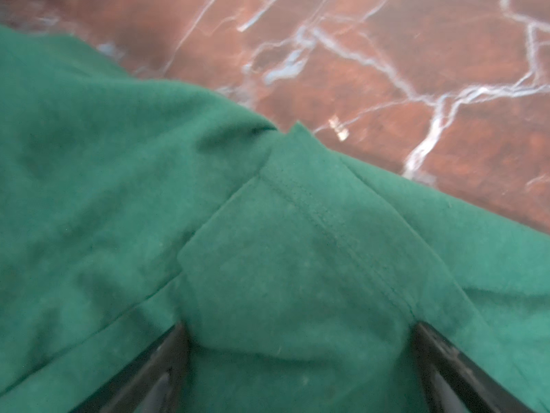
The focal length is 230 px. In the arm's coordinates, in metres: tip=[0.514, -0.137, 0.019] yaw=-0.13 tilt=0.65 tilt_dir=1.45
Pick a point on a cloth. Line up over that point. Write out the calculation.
Cloth: at (154, 211)
Spot straight below the gripper: (299, 333)
Error right in the image ≈ -0.062 m
Error up in the image ≈ 0.049 m
Image right, in the arm's axes = (cos(yaw), sin(yaw)) = (cos(-0.13), sin(-0.13)) = (0.992, -0.130)
Image up, in the arm's axes = (-sin(yaw), cos(yaw)) = (0.130, 0.992)
Move = error right * image right + error up * image up = -0.062 * (0.992, -0.130) + 0.049 * (0.130, 0.992) = (-0.055, 0.057) m
Target = tip + move = (0.514, -0.137) + (-0.055, 0.057) = (0.459, -0.080) m
Length of the move = sqrt((-0.055)^2 + 0.057^2) = 0.079 m
Already lined up (within 0.02 m)? 0.079 >= 0.02, so no
